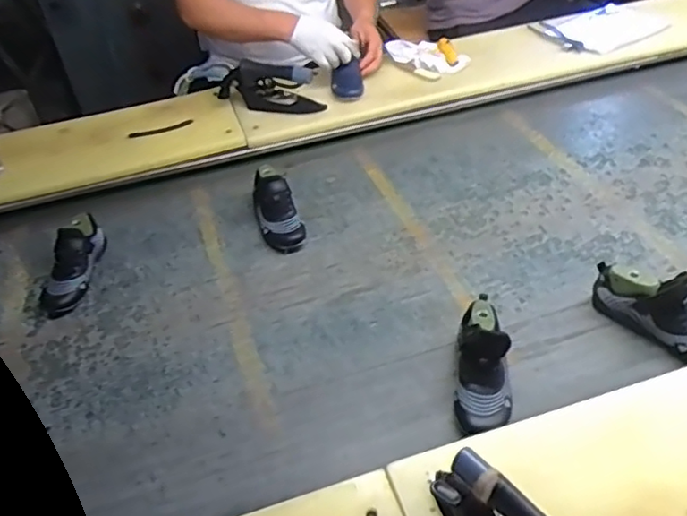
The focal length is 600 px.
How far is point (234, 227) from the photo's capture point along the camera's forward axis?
1.087m

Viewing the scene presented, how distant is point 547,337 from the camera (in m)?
0.876

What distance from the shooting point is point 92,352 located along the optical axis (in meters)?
0.912

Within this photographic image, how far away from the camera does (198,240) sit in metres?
1.080

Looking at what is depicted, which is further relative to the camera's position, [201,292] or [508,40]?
[508,40]

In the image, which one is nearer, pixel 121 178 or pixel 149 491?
pixel 149 491

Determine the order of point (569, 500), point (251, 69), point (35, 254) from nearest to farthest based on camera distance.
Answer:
point (569, 500)
point (35, 254)
point (251, 69)

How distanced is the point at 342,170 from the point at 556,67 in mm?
591

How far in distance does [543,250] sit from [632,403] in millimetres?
340

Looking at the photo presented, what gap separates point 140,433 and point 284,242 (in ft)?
1.278

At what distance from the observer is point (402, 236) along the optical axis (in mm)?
1047

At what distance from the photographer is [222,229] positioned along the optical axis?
3.583ft

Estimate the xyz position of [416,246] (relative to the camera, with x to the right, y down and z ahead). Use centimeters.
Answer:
(12.4, -1.9, 102.4)

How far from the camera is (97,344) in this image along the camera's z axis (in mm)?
922

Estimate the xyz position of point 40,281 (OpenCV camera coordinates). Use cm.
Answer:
(-53.0, 4.1, 103.3)

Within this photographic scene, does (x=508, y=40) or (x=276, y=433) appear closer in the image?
(x=276, y=433)

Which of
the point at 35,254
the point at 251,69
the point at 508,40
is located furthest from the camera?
the point at 508,40

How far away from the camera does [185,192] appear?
1184mm

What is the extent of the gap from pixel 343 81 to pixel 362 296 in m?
0.561

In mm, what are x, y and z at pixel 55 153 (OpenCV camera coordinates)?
(-618, -223, 1265)

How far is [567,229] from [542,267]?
11.1cm

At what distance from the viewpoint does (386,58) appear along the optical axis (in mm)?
1407

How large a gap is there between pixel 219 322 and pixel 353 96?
60.6cm
